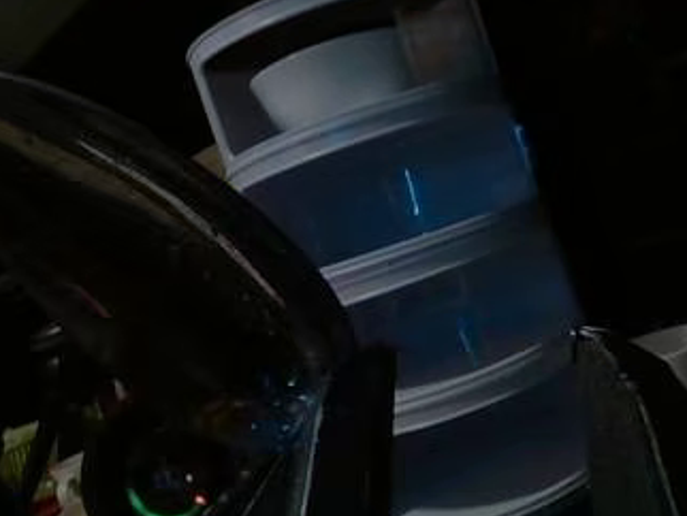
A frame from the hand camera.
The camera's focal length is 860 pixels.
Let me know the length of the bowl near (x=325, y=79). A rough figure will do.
102 mm
